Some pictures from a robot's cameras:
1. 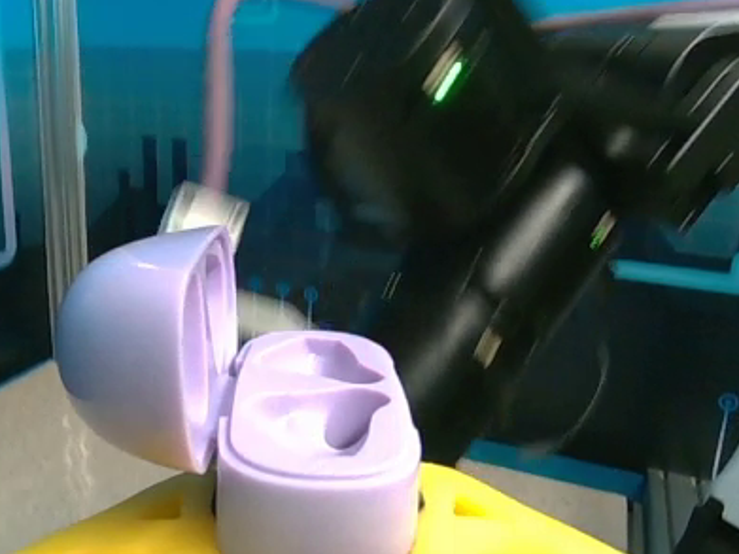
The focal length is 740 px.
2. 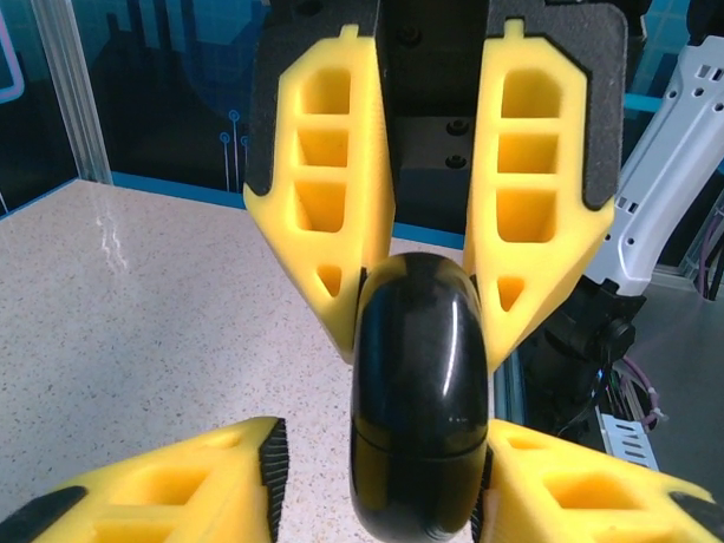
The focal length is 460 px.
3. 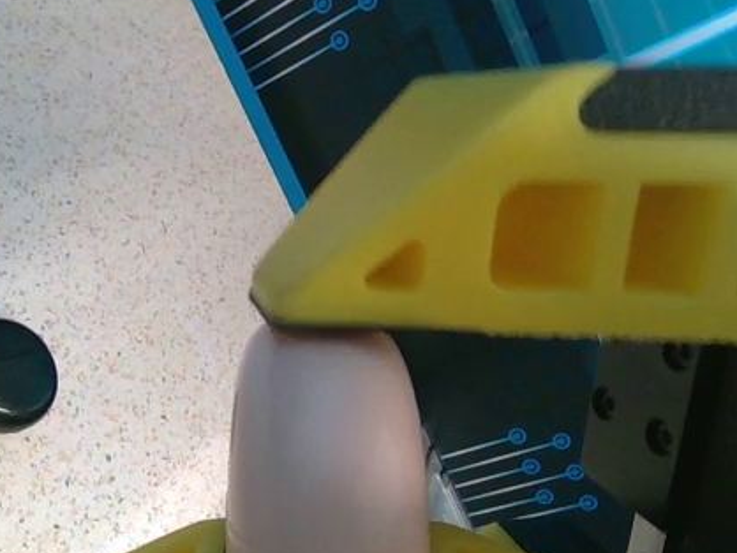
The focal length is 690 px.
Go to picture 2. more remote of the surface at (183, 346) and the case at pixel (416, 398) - the surface at (183, 346)
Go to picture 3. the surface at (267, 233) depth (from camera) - 574 mm
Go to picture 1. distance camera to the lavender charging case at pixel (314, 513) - 64 mm
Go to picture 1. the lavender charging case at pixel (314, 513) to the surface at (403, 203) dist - 156 mm
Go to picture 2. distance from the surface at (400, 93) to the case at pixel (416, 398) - 98 mm
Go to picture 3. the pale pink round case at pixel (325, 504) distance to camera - 59 mm
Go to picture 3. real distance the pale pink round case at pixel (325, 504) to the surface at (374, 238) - 25 mm
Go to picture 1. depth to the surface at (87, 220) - 942 mm
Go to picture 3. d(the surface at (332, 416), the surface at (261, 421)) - 7 mm
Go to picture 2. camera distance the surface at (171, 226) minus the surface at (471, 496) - 623 mm
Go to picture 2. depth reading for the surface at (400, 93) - 131 mm
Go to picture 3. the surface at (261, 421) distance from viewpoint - 63 mm
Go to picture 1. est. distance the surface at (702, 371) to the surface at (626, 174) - 584 mm
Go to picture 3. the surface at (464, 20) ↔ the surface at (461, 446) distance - 418 mm
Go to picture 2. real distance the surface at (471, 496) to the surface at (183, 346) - 474 mm
